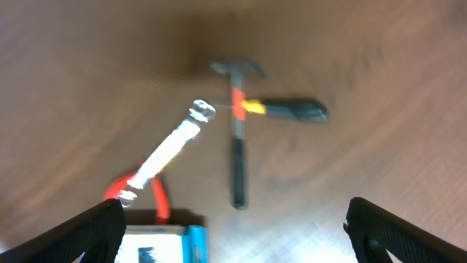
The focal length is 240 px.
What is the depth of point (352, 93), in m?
0.294
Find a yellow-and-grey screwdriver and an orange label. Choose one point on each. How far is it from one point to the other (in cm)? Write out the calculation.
Yellow-and-grey screwdriver: at (307, 109), depth ≈ 29.1 cm
Orange label: at (238, 112), depth ≈ 30.4 cm
Difference in the image plane ≈ 8.4 cm
Depth difference = 30.4 − 29.1 = 1.3 cm
Total distance = √(difference in the image plane² + depth difference²) = √(8.4² + 1.3²) = 8.5 cm
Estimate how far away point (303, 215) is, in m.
0.289
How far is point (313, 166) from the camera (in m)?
0.292
